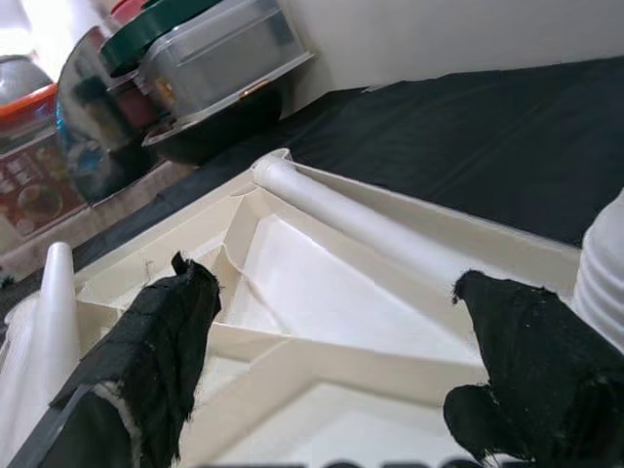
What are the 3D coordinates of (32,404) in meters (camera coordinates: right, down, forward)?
(-0.182, 0.108, 0.254)

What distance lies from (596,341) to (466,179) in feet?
0.90

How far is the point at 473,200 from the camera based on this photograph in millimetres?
294

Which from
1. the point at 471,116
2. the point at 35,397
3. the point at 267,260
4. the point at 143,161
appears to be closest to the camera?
the point at 35,397

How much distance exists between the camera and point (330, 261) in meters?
0.29

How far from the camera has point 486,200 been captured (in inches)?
11.31

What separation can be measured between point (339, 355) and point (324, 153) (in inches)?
14.38

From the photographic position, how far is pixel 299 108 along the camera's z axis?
2.754ft

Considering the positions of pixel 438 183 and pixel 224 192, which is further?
pixel 224 192

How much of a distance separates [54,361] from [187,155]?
545 millimetres

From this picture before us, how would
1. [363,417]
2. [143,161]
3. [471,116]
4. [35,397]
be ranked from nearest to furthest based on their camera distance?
1. [363,417]
2. [35,397]
3. [471,116]
4. [143,161]

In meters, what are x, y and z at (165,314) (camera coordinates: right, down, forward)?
(-0.029, 0.015, 0.076)

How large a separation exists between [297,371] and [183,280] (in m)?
0.14

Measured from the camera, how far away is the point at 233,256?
1.133ft

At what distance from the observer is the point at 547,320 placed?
0.236 ft

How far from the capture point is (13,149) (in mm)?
837

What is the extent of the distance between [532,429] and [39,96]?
3.409ft

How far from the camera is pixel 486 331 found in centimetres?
9.1

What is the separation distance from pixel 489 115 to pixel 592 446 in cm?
40.0

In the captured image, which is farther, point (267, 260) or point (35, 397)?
point (267, 260)

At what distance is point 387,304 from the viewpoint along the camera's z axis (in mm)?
234

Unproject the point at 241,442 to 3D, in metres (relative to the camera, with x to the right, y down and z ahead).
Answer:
(-0.038, 0.103, 0.199)

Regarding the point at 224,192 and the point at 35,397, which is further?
the point at 224,192
